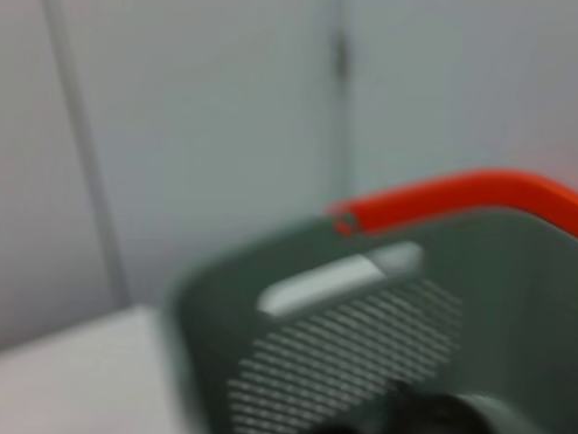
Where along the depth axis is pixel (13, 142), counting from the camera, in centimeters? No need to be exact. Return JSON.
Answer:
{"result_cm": 63}
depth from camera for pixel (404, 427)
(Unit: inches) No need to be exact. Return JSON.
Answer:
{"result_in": 20}
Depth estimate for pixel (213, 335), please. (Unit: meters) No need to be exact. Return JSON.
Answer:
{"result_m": 0.42}
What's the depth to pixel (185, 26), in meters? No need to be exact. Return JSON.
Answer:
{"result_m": 0.63}
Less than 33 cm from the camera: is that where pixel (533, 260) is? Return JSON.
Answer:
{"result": false}
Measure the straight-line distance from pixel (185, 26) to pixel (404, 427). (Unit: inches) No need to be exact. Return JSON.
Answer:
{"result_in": 15}
